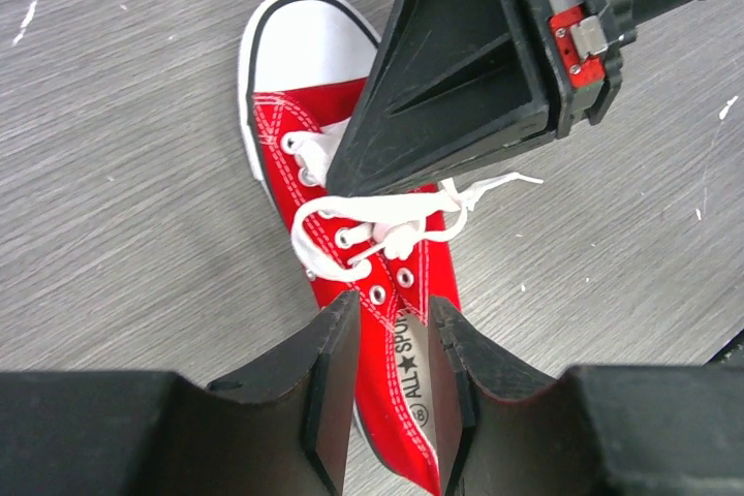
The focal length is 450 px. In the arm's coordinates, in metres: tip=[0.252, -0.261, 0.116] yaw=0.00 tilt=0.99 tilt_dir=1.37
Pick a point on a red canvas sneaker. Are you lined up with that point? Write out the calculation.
Red canvas sneaker: pixel (368, 242)
Where the gripper would land if lowered straight down: (339, 297)
Offset right in the picture ≈ 0.005 m
Offset up in the picture ≈ 0.026 m
Picture right, in the arm's axes = (cos(yaw), sin(yaw)) = (cos(0.00), sin(0.00)) = (1.000, 0.000)
Picture up, in the arm's axes = (-sin(yaw), cos(yaw)) = (0.000, 1.000)
Move = offset right * picture right + offset up * picture up = 0.005 * (1.000, 0.000) + 0.026 * (0.000, 1.000) = (0.005, 0.026) m
Goal = tip + move = (0.252, -0.261) + (0.005, 0.026) = (0.257, -0.235) m
Length of the move = sqrt(0.005^2 + 0.026^2) = 0.026 m
Lined up (within 0.02 m)? 0.026 >= 0.02, so no
